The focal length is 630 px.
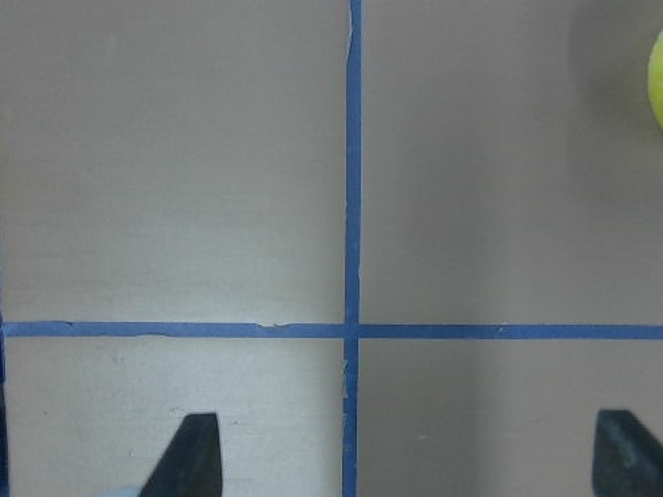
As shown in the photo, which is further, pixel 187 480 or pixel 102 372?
pixel 102 372

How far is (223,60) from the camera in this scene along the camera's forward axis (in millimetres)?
413

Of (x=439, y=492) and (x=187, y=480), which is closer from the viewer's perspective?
(x=187, y=480)

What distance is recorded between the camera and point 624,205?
41.0cm

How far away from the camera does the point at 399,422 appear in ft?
1.39

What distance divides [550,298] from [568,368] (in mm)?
50

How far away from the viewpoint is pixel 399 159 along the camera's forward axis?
41.3 centimetres

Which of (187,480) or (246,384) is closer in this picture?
(187,480)

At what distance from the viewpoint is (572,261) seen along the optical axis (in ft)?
1.35

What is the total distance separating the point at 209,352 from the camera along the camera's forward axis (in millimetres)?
425

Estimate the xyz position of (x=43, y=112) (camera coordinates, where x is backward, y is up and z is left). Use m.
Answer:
(-0.419, 0.088, 0.187)

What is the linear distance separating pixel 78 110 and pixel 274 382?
0.22 meters

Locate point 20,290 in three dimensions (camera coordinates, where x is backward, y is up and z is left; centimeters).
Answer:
(-42.7, -2.8, 20.7)

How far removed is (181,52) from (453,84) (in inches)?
6.98

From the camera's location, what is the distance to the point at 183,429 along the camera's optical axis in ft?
0.45

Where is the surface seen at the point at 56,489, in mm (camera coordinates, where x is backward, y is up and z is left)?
(-435, -167, 190)

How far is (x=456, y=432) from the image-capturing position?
42.2cm

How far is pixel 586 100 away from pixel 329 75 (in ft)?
0.55

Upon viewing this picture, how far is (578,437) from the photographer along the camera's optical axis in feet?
1.38

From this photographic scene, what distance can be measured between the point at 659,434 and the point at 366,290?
0.745 ft

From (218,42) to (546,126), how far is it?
0.721ft
